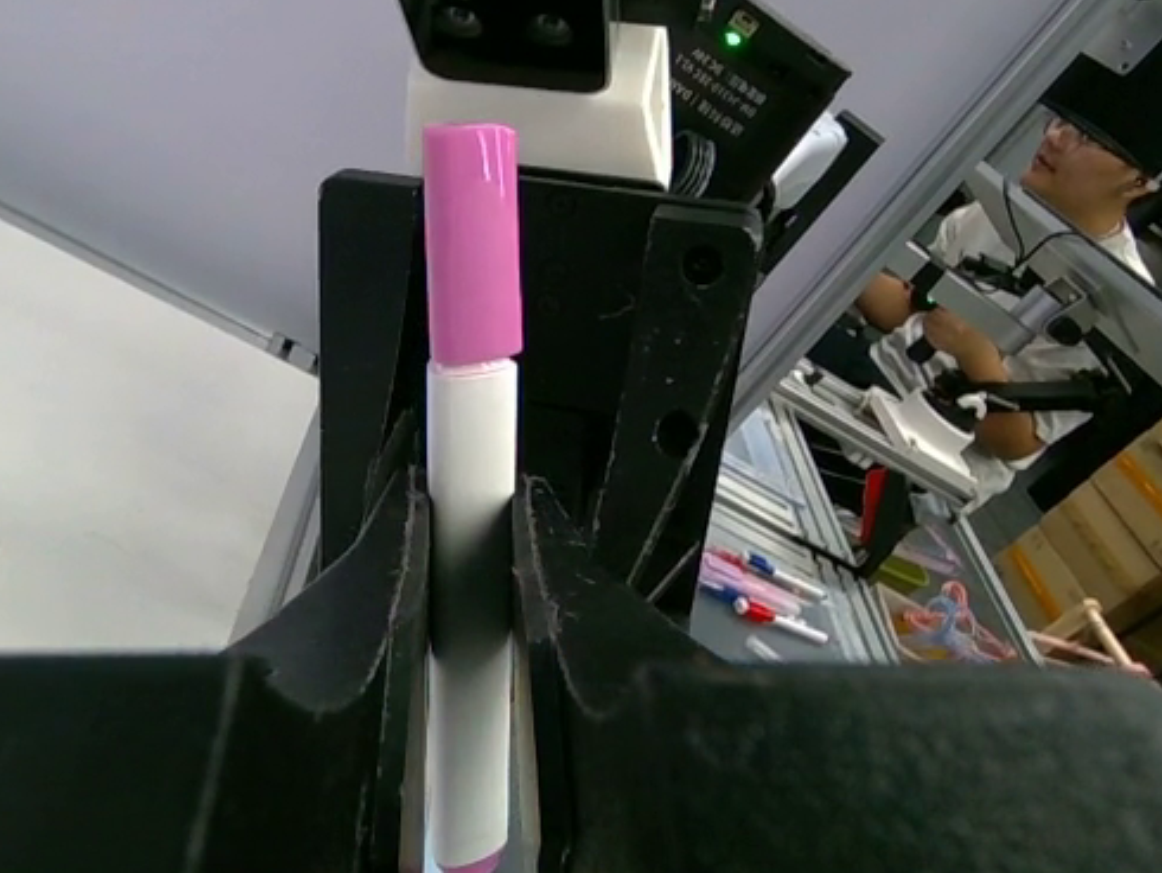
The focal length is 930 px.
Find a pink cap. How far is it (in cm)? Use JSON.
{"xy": [468, 160], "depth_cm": 11.4}
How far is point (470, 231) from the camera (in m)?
0.116
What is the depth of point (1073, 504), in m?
3.695
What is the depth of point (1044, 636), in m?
2.158
